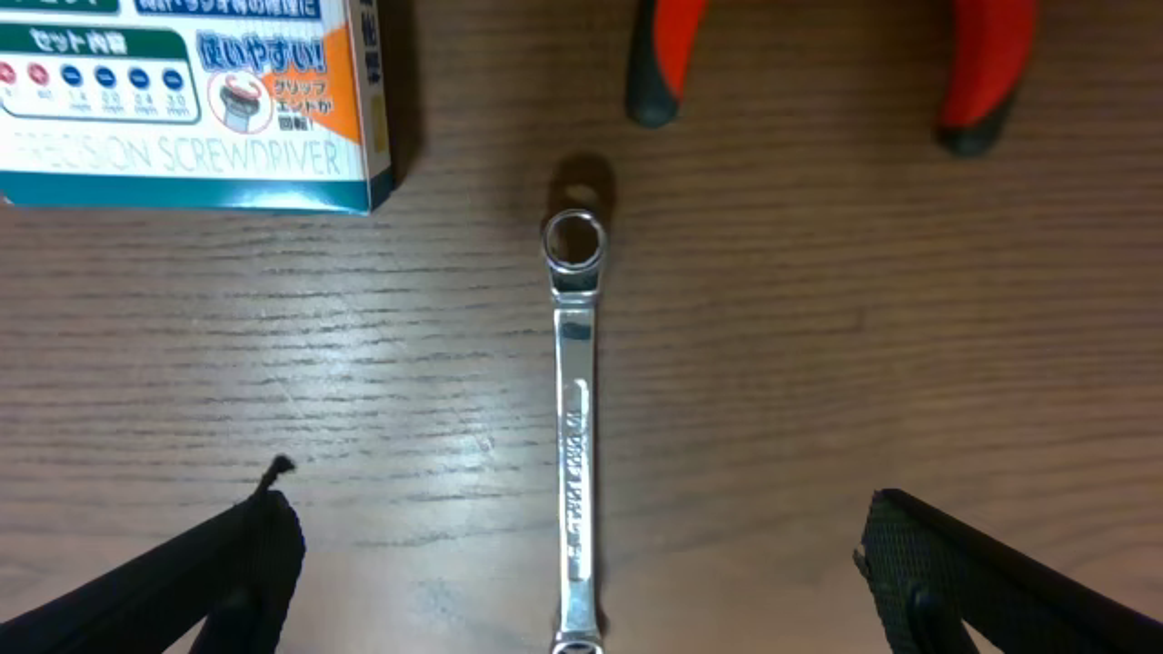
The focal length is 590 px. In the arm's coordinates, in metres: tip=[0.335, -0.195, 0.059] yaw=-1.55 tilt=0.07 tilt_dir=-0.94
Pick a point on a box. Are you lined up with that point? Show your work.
Box: pixel (188, 102)
Where the gripper would land: (562, 357)
Gap right in the picture ≈ -0.073 m
Gap up in the picture ≈ 0.066 m
Picture right, in the arm's axes = (cos(yaw), sin(yaw)) = (cos(-1.55), sin(-1.55)) = (0.021, -1.000)
Picture up, in the arm's axes = (-sin(yaw), cos(yaw)) = (1.000, 0.021)
Move = gap right * picture right + gap up * picture up = -0.073 * (0.021, -1.000) + 0.066 * (1.000, 0.021) = (0.064, 0.074) m
New position = tip + move = (0.335, -0.195) + (0.064, 0.074) = (0.399, -0.121) m
Length of the move = sqrt(0.064^2 + 0.074^2) = 0.098 m
Lined up (within 0.02 m)? 0.098 >= 0.02, so no
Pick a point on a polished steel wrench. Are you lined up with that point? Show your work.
Polished steel wrench: pixel (575, 275)
Where the gripper would land: (562, 357)
Gap right in the picture ≈ 0.003 m
Gap up in the picture ≈ 0.026 m
Picture right, in the arm's axes = (cos(yaw), sin(yaw)) = (cos(-1.55), sin(-1.55)) = (0.021, -1.000)
Picture up, in the arm's axes = (-sin(yaw), cos(yaw)) = (1.000, 0.021)
Move = gap right * picture right + gap up * picture up = 0.003 * (0.021, -1.000) + 0.026 * (1.000, 0.021) = (0.026, -0.002) m
New position = tip + move = (0.335, -0.195) + (0.026, -0.002) = (0.361, -0.197) m
Length of the move = sqrt(0.026^2 + (-0.002)^2) = 0.026 m
Lined up (within 0.02 m)? 0.026 >= 0.02, so no
